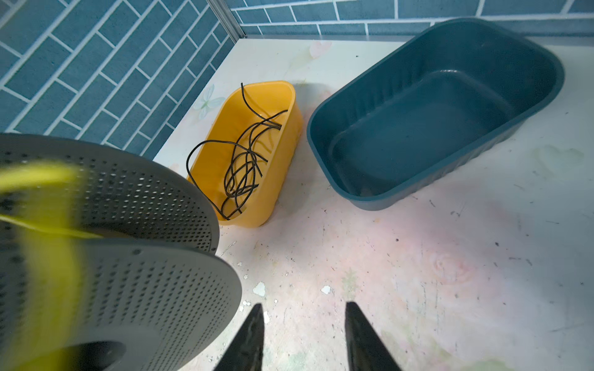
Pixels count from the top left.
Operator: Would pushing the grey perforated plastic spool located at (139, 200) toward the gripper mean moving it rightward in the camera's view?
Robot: yes
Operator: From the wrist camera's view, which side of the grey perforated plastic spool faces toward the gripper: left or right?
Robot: right
